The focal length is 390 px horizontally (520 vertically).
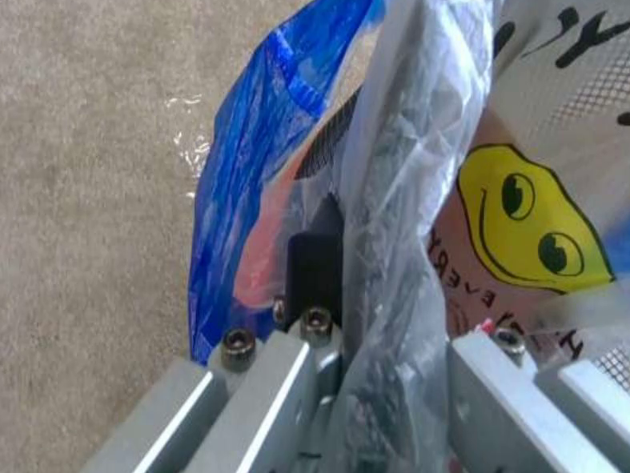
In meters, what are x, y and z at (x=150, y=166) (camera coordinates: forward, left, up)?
(0.401, 0.171, 0.055)

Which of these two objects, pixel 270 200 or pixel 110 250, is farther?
pixel 110 250

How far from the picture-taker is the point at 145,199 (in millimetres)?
391

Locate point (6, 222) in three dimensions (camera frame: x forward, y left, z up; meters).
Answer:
(0.342, 0.278, 0.010)

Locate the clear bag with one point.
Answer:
[404,258]

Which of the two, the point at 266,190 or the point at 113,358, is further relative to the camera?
the point at 113,358

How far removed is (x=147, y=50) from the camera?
433mm

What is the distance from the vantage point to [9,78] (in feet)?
1.22

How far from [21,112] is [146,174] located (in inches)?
4.87

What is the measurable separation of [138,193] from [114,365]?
12.7 cm

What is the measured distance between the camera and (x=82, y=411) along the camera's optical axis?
0.33 metres

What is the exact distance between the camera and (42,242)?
1.142 feet

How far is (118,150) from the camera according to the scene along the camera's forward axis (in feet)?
1.29

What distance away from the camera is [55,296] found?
13.42 inches

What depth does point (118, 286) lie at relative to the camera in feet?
1.18

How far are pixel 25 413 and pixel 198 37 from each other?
0.34 metres

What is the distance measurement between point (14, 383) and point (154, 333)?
4.38 inches

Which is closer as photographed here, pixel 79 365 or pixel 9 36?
pixel 79 365
